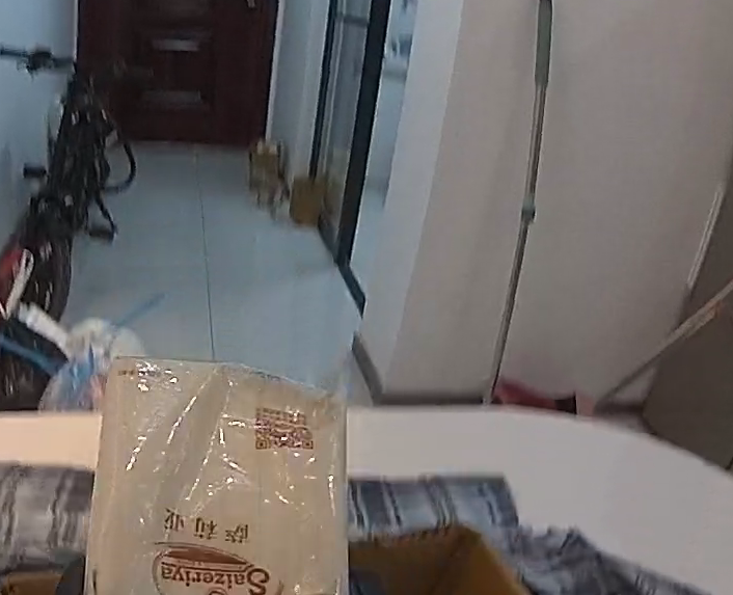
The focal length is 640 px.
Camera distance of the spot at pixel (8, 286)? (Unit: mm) 1409 millimeters.
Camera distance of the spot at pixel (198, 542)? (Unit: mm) 104 millimeters.
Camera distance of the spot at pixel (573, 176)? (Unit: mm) 1594 millimeters.
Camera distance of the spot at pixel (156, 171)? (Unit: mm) 3466 millimeters.
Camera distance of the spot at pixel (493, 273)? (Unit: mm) 1662 millimeters.
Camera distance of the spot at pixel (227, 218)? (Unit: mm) 2978 millimeters.
